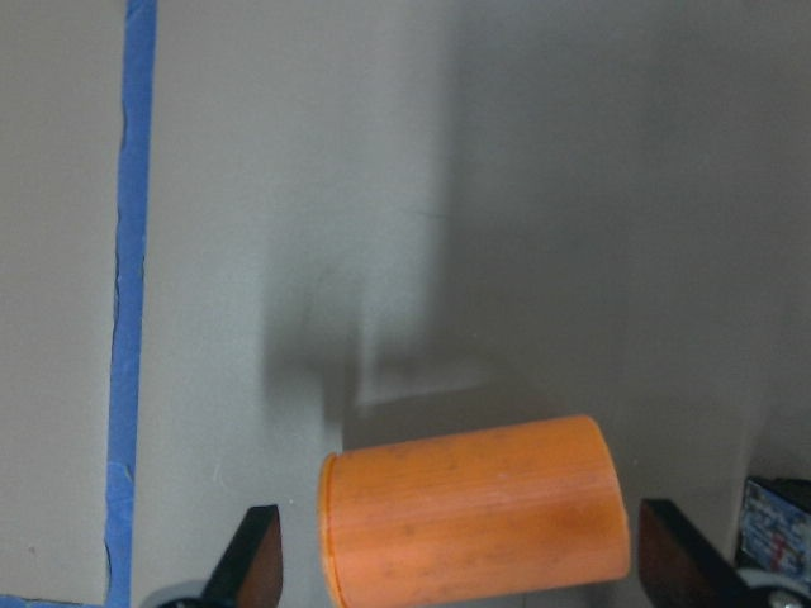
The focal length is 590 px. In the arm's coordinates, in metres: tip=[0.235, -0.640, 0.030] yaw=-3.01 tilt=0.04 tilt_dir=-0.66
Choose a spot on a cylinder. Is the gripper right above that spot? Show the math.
Cylinder: pixel (473, 508)
Where the gripper would land: (454, 516)
Error right in the picture ≈ 0.005 m
Error up in the picture ≈ 0.003 m
Picture right, in the arm's axes = (cos(yaw), sin(yaw)) = (cos(-3.01), sin(-3.01)) = (-0.991, -0.131)
Picture up, in the arm's axes = (-sin(yaw), cos(yaw)) = (0.131, -0.991)
Move = error right * picture right + error up * picture up = 0.005 * (-0.991, -0.131) + 0.003 * (0.131, -0.991) = (-0.005, -0.004) m
Target = tip + move = (0.235, -0.640) + (-0.005, -0.004) = (0.230, -0.644) m
Length of the move = sqrt((-0.005)^2 + (-0.004)^2) = 0.006 m
Lined up (within 0.02 m)? 0.006 < 0.02, so yes
